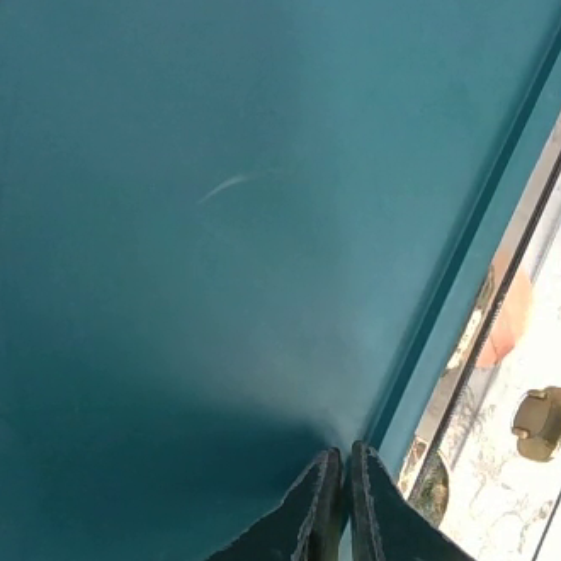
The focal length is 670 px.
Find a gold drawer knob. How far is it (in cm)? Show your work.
Position in the image: (543, 417)
Endpoints: (526, 458), (557, 386)
Size in pixels = sqrt((557 - 526)^2 + (458 - 386)^2) = 78 px
Actual size: about 3.9 cm
Distance = focal length * actual size / size in pixels = 670 * 3.9 / 78 = 33.5 cm
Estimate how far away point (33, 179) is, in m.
0.116
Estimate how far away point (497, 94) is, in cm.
15.5
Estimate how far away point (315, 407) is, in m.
0.145
